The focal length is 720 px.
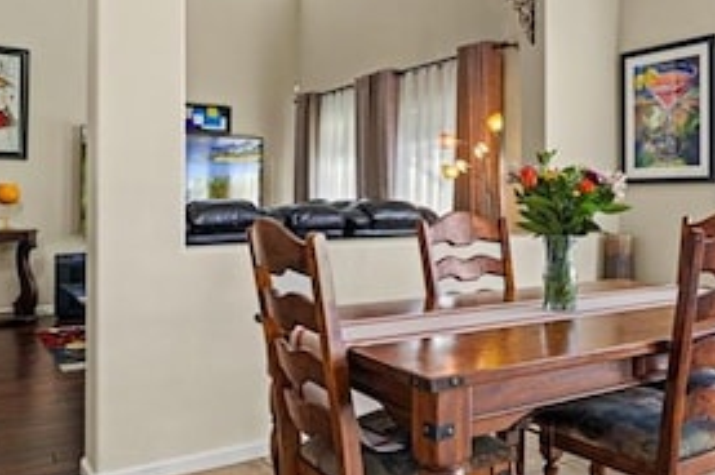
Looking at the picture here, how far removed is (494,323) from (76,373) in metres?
3.41

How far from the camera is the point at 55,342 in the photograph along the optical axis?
5750 mm

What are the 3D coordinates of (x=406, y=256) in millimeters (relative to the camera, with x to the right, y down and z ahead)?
(260, 89, 3502)

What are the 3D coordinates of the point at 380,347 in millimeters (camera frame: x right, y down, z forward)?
(73, 281, 1877)

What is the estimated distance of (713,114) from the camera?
3.63 meters

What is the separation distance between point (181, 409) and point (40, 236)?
15.2ft

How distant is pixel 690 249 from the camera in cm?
170

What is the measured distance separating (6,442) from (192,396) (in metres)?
1.00

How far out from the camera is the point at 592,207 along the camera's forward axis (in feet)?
7.31

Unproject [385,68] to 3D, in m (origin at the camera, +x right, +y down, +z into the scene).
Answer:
(0.30, -1.58, 6.64)

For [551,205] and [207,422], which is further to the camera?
[207,422]

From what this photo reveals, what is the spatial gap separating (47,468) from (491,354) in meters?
2.21

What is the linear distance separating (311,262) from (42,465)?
2.14m

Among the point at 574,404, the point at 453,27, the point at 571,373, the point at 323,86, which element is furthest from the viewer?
the point at 323,86

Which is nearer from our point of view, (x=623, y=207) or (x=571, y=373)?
(x=571, y=373)

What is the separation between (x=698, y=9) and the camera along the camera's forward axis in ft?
12.1

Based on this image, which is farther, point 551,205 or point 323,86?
point 323,86

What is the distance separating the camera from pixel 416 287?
11.7 feet

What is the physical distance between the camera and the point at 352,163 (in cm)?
746

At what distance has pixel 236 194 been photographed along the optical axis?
8191 millimetres

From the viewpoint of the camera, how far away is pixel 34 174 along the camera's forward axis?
23.2 feet

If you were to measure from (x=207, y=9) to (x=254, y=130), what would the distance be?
144 centimetres

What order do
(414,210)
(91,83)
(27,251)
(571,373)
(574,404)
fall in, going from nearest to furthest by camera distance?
(571,373) < (574,404) < (91,83) < (414,210) < (27,251)
